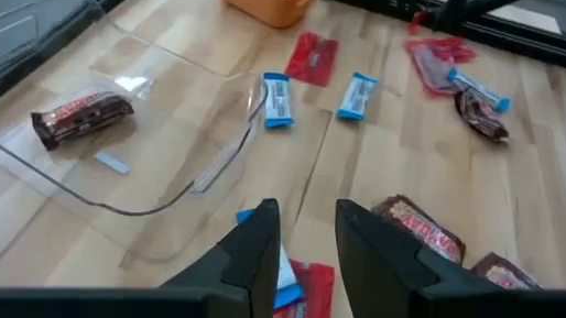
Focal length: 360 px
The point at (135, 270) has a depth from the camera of 30.1 cm.
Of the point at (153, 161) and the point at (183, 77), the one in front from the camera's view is the point at (153, 161).
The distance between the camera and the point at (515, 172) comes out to 43.5 cm.
